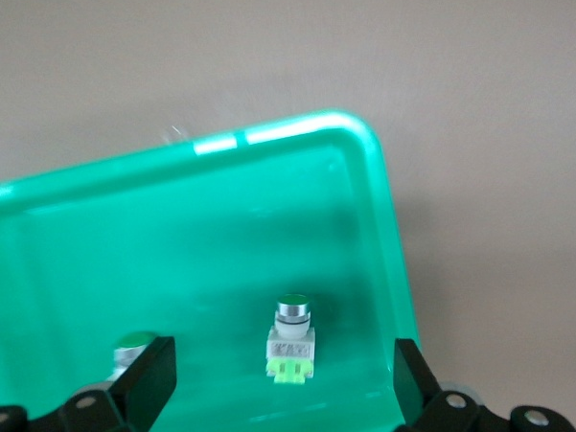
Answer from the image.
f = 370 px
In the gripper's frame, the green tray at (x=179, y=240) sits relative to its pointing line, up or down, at 21 mm up.
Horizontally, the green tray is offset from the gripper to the left.
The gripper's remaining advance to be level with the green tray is 142 mm.
